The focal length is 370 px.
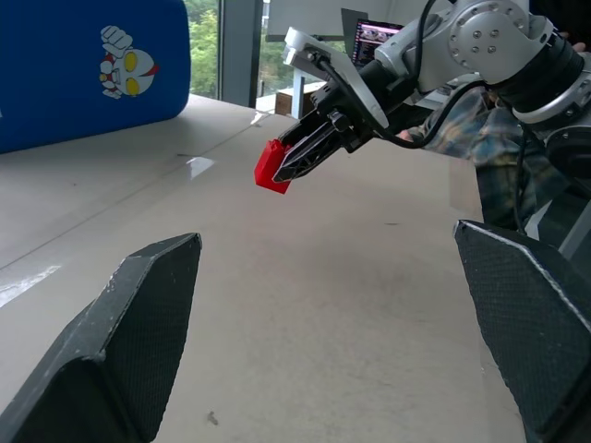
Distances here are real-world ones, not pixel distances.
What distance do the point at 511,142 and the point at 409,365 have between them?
71.3 centimetres

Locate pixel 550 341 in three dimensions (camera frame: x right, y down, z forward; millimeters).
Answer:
(45, 21, 63)

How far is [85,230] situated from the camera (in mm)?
309

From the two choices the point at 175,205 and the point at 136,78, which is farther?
the point at 136,78

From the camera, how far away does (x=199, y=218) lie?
0.348m

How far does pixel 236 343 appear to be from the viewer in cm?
22.9

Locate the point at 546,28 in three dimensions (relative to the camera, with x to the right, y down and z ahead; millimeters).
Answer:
(184, -143, 264)

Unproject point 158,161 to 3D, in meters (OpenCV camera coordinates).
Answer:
(-0.167, -0.074, 0.442)

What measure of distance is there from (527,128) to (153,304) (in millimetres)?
357

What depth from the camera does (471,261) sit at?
95mm

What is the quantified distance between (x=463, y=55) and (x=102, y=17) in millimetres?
400

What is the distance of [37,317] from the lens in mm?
226

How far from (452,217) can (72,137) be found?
48.1cm

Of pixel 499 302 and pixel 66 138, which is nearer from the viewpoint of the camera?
pixel 499 302

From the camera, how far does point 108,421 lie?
0.060 m

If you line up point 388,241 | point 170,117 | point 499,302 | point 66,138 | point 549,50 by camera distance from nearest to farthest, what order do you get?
1. point 499,302
2. point 549,50
3. point 388,241
4. point 66,138
5. point 170,117

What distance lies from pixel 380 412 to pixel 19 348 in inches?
8.19

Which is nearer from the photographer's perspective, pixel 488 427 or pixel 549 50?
pixel 488 427

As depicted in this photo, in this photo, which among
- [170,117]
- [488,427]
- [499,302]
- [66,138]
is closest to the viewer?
[499,302]

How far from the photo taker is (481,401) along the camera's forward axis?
0.715 feet

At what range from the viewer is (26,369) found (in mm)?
195

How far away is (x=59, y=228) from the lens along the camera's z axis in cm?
30.6

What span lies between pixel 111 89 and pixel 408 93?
380mm
